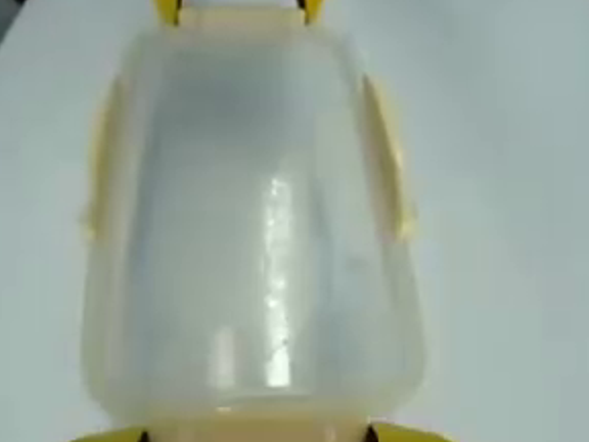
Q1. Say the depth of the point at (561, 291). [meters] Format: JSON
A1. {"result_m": 0.274}

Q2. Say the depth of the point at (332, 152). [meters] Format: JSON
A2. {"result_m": 0.220}

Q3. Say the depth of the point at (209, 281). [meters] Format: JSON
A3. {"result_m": 0.189}

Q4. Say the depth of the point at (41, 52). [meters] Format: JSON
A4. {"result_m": 0.292}

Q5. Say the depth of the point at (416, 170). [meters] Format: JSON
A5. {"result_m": 0.296}

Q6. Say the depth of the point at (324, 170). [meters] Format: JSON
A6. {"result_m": 0.215}

